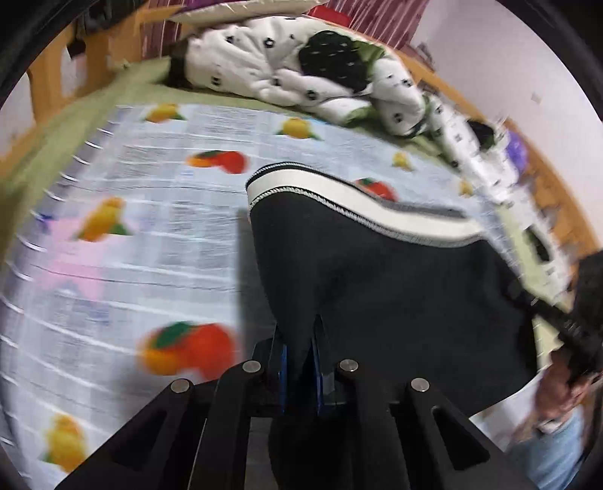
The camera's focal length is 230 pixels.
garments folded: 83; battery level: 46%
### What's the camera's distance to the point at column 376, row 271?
about 166mm

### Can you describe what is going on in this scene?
A black piece of clothing with a cream band along its top edge is being held up by a black gripper over a bed. The bed has a light sheet printed with fruit, and a bunched-up white cover with dark spots lies toward the far end. At the right, a person's hand is holding another black device that reaches toward the garment.

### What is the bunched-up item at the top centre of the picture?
It is a white blanket or cover with a dark spotted pattern.

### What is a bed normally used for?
Sleeping and resting.

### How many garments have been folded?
83 garments.

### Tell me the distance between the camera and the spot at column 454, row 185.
about 492mm

